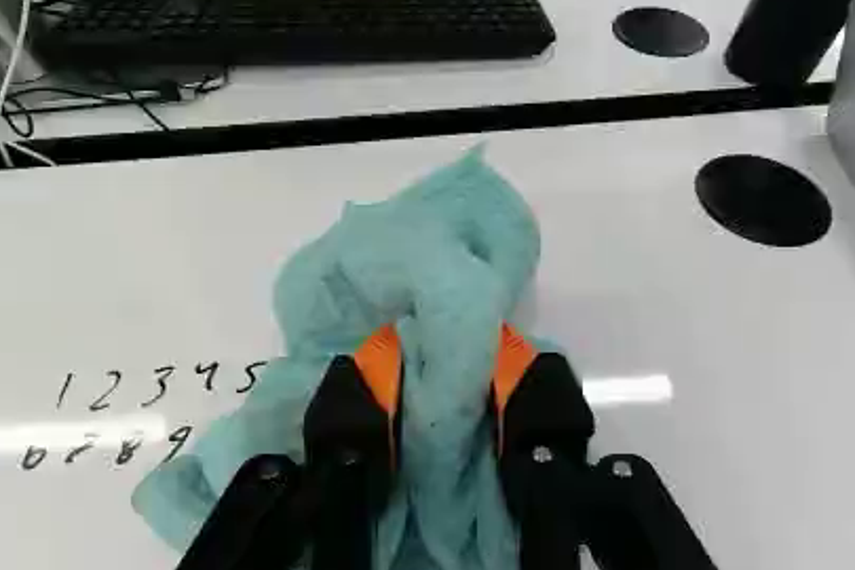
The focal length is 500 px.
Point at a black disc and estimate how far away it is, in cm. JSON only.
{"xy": [756, 197], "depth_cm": 35.4}
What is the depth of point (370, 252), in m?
0.163
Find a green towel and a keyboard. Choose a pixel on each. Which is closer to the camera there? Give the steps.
Green towel: pixel (433, 260), depth ~ 15.1 cm
Keyboard: pixel (391, 22), depth ~ 44.0 cm
Depths: 15.1 < 44.0
Closer to the camera: green towel
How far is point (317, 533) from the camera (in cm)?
10.8
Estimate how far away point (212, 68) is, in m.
0.429
